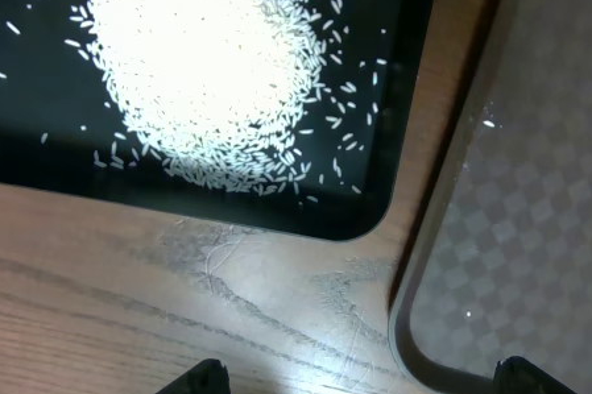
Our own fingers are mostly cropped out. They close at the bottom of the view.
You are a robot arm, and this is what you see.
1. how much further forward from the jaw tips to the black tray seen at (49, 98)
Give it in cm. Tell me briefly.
I'd say 15.5 cm.
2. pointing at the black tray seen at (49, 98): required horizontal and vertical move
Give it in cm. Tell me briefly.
I'd say 15.9 cm to the left and 3.7 cm up.
